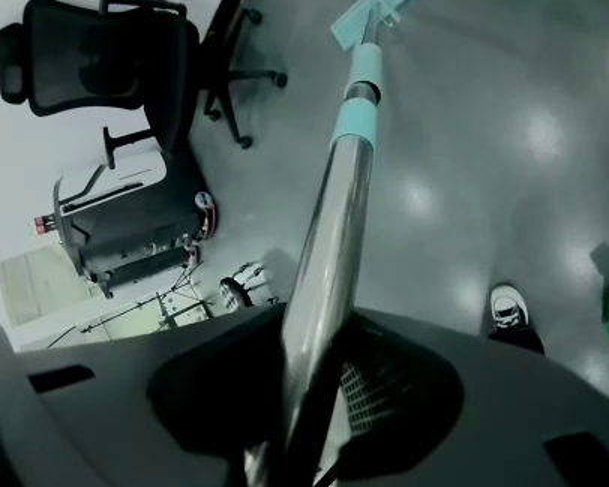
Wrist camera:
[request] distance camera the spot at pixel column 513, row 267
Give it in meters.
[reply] 0.531 meters.
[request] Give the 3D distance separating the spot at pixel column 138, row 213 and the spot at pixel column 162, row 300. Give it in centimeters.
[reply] 182.4 centimeters.
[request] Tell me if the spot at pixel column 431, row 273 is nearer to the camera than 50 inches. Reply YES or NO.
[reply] YES.
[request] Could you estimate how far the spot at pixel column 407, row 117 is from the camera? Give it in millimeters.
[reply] 568 millimeters.
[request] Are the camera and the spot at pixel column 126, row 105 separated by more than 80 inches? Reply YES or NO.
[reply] NO.
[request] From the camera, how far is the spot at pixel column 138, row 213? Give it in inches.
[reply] 51.7 inches.
